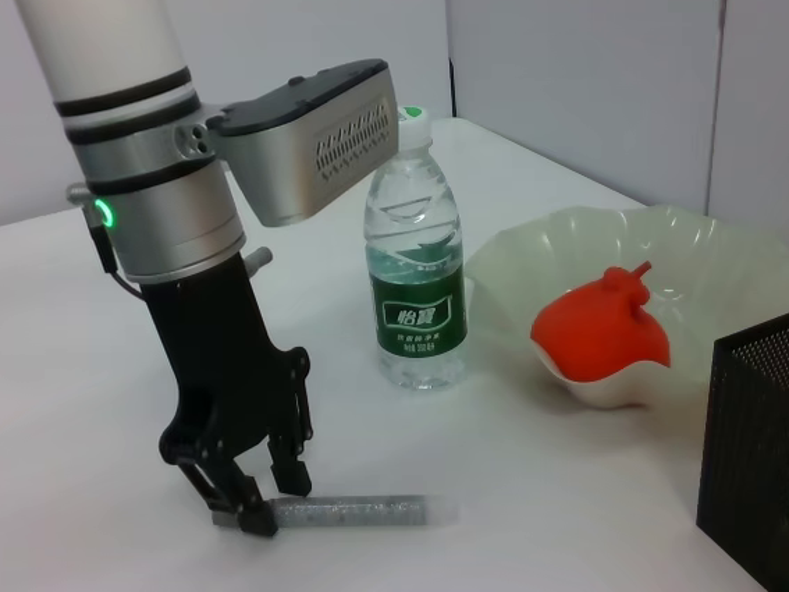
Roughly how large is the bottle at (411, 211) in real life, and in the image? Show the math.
True span ≈ 18.0 cm
Edge pixels: (404, 107), (424, 389)
Apparent span = sqrt((424 - 404)^2 + (389 - 107)^2) = 283 px
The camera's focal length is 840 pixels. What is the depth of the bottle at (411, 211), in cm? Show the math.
Distance = focal length * true span / apparent span = 840 * 18.0 / 283 = 53.4 cm
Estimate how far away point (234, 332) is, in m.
0.388
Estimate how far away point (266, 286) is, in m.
0.684
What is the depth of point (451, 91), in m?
1.016
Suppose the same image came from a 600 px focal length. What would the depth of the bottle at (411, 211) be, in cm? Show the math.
Distance = focal length * true span / apparent span = 600 * 18.0 / 283 = 38.2 cm
